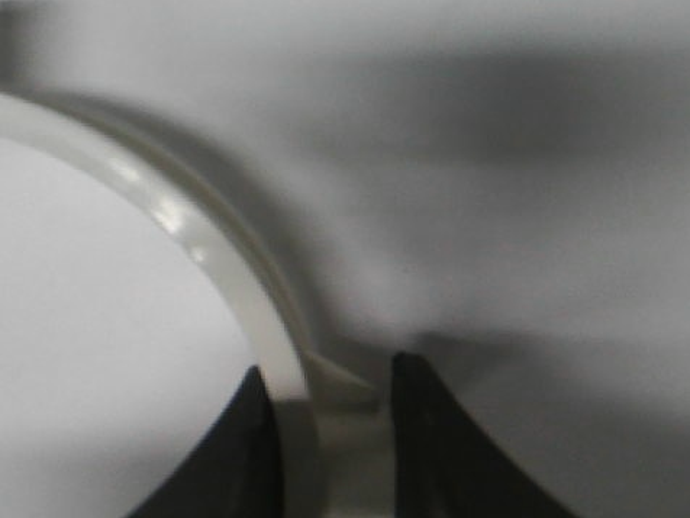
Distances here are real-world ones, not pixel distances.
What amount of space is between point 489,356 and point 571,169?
0.116 feet

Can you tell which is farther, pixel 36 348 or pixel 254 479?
pixel 36 348

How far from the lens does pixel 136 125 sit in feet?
0.396

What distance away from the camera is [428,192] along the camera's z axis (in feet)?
0.402

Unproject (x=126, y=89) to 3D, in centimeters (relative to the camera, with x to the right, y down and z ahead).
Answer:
(-3.7, -2.9, 12.0)

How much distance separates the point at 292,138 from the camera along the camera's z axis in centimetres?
12.1

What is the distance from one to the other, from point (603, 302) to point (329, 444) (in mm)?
54

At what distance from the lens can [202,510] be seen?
75 millimetres

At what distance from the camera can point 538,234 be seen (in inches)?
4.87

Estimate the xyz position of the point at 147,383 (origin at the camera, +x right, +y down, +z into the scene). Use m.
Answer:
(-0.036, 0.022, 0.129)

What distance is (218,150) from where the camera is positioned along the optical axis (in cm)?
12.2

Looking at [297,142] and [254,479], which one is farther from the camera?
[297,142]

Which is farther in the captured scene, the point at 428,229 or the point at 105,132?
the point at 428,229

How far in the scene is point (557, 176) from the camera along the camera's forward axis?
12.2 cm

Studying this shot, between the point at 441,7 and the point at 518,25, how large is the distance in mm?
13

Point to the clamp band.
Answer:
(184,218)

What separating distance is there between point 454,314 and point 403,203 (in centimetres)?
2.1

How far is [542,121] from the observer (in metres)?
0.120
